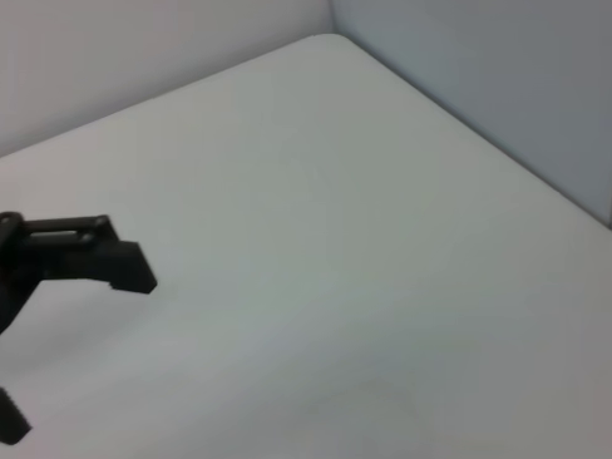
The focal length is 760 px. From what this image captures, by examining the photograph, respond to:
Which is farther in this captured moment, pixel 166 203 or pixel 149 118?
pixel 149 118

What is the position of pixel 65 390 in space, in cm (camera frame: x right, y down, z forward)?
(-15.5, 10.4, 49.4)

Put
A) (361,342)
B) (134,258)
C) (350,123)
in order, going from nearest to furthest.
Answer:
(134,258)
(361,342)
(350,123)

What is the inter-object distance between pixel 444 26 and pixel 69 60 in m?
0.336

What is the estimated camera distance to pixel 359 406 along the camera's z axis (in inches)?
17.73

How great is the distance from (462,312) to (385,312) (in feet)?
0.164

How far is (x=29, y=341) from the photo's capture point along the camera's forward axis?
1.746 ft

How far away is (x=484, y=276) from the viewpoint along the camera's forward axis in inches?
20.15

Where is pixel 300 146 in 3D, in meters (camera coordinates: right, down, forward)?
(-0.005, -0.072, 0.655)

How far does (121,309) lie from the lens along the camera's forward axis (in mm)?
542

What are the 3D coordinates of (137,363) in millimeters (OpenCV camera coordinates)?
(-111, 88, 503)

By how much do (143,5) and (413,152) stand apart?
0.284m

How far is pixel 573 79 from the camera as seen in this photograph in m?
0.499

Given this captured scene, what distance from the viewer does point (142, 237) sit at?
59.8cm

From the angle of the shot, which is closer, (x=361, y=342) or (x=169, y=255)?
(x=361, y=342)

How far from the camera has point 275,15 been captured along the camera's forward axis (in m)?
0.768

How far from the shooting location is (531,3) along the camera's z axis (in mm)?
504

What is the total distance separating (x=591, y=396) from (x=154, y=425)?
25.8 cm

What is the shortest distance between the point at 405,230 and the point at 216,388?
0.182 metres

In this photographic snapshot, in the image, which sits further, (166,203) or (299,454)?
(166,203)

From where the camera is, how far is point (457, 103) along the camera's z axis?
25.40 inches

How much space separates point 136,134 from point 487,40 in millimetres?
327

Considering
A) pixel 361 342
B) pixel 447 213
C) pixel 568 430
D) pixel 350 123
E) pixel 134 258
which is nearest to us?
pixel 134 258
